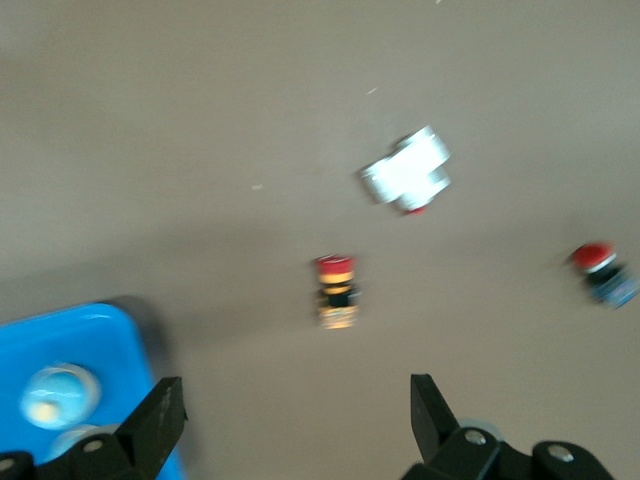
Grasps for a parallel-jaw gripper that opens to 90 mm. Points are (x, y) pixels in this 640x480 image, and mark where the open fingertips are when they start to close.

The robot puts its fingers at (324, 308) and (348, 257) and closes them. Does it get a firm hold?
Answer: No

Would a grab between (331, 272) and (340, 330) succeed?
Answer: No

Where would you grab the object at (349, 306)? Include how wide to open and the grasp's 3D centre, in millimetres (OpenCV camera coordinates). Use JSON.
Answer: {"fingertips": [[311, 290], [360, 286]], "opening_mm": 57, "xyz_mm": [16, 54, 442]}

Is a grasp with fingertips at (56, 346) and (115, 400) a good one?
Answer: No

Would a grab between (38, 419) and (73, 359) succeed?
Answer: Yes

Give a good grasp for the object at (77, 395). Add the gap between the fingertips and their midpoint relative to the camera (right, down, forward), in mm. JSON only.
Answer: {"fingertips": [[35, 365], [97, 417]], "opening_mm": 84, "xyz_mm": [-274, 161, 411]}

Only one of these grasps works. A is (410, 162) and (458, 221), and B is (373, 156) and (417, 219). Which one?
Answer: B

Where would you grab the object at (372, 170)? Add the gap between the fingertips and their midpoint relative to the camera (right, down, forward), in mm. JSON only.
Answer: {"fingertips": [[393, 140], [424, 213]], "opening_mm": 90, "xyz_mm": [98, -72, 438]}

